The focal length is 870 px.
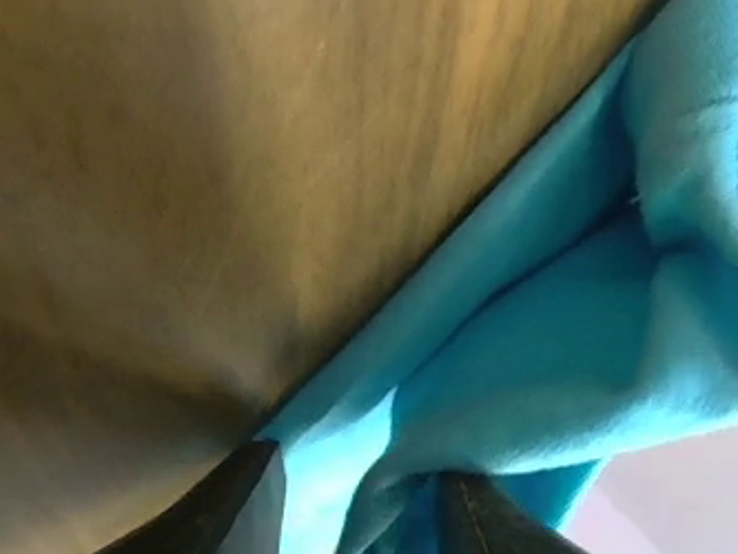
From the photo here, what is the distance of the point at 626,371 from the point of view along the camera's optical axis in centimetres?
12.3

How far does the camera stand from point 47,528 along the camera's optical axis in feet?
0.395

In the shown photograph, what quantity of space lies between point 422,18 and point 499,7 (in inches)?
0.51

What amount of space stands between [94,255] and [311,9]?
30 millimetres

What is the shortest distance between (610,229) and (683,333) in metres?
0.033

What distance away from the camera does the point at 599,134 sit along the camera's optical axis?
0.433 ft

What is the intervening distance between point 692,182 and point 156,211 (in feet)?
0.235

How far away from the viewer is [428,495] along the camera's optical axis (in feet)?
0.443

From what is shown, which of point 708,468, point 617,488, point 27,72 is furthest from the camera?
point 617,488

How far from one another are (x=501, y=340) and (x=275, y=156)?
2.45 inches

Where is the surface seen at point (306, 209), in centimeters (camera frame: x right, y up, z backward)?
(-0.7, 0.8, -10.3)

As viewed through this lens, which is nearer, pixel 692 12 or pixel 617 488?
pixel 692 12

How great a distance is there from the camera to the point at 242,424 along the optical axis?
0.140 meters

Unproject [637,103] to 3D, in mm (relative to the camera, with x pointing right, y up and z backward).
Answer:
(38, 24, -125)

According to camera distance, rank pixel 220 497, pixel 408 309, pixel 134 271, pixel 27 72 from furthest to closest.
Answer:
pixel 408 309, pixel 220 497, pixel 134 271, pixel 27 72

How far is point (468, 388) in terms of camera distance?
5.34 inches

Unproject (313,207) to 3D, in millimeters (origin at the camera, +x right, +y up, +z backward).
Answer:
(-6, 8, -103)

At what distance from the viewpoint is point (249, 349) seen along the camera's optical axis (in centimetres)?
12.0

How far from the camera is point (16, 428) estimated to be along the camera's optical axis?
0.096m

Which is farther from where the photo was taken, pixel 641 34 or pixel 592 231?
pixel 592 231

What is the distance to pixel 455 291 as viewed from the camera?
13.8 cm

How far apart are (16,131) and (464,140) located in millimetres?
64

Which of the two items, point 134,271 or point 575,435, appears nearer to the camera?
point 134,271
